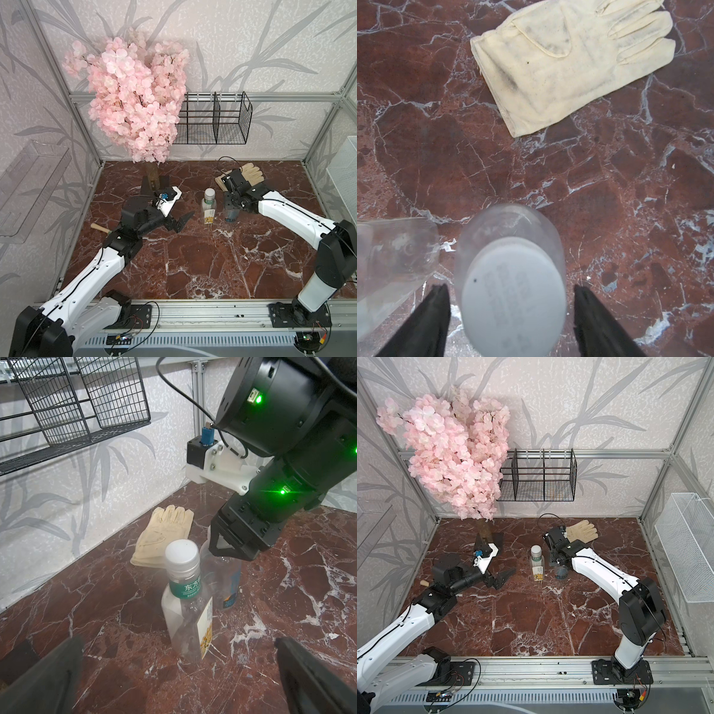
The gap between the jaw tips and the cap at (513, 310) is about 1.7 cm.
